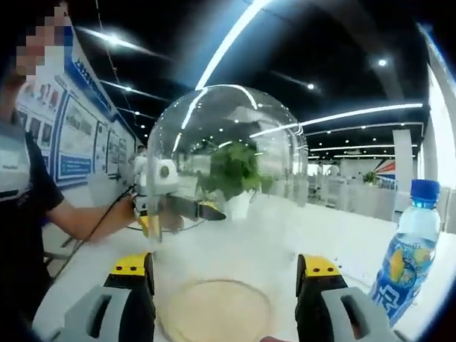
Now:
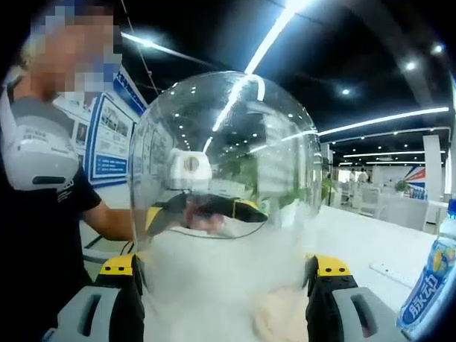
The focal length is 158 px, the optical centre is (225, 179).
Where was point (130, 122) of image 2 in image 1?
[93, 121]
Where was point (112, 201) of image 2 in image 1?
[78, 201]
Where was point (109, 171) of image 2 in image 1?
[73, 172]
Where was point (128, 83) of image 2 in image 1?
[93, 80]
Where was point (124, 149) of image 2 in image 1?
[89, 148]
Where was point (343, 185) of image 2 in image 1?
[310, 179]
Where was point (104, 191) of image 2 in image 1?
[70, 191]
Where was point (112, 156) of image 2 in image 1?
[76, 156]
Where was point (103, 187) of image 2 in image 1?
[69, 188]
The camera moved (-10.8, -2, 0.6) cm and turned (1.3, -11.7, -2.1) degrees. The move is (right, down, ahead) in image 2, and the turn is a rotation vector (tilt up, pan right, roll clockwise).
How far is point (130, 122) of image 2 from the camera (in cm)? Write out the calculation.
In image 1: (93, 121)
Lens distortion: too large to triangulate
Depth by eye ≈ 241.7 cm
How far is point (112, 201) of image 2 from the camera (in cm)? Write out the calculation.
In image 1: (78, 201)
Lens distortion: too large to triangulate
Depth by eye ≈ 195.6 cm
